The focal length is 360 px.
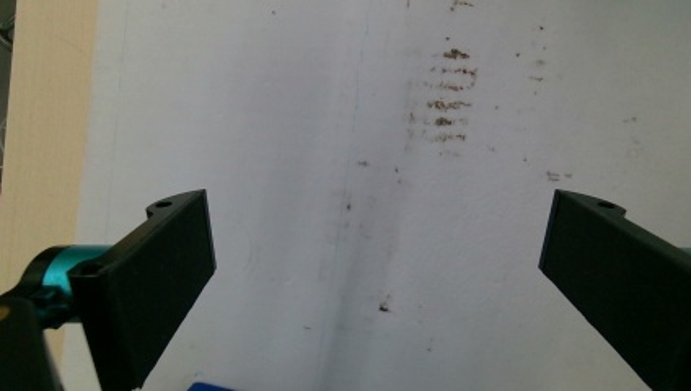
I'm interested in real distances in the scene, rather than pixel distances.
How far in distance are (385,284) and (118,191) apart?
21.3 centimetres

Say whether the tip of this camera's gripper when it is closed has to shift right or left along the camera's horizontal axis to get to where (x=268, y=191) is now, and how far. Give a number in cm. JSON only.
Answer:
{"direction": "left", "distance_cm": 6.6}

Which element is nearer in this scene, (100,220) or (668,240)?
(668,240)

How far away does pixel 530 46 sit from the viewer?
0.23 m

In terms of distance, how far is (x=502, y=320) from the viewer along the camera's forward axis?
241 mm

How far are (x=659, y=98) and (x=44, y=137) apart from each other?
1.454 feet

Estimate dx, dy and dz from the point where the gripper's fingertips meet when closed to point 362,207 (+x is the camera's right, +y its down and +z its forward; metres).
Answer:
(0.002, 0.001, 0.135)

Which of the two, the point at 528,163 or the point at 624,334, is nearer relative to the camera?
the point at 624,334

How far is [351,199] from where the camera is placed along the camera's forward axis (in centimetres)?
24.9

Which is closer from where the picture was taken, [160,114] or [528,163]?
[528,163]

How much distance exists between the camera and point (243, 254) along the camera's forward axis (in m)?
0.26

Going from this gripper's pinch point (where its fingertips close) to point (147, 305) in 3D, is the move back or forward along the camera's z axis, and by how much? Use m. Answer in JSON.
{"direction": "back", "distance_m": 0.046}

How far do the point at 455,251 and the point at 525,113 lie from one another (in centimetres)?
10.3

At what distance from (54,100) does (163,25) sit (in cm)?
11.1

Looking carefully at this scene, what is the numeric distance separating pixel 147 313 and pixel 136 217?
0.773 ft

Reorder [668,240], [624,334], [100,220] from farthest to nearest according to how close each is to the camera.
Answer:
[100,220] > [668,240] > [624,334]

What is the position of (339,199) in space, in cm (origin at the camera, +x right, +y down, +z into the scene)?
(-0.4, 0.3, 25.0)

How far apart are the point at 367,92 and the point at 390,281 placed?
132 mm

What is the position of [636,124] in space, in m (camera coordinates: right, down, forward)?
(0.187, -0.046, 0.225)

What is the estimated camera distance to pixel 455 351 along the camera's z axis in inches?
9.69

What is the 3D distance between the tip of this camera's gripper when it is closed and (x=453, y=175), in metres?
0.14

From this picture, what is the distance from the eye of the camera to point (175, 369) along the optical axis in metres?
0.27

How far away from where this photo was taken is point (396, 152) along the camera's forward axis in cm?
24.3

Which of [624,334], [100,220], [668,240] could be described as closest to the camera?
[624,334]

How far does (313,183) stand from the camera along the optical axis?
251mm

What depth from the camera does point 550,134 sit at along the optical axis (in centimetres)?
23.1

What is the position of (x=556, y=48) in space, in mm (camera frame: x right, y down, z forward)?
(137, -96, 228)
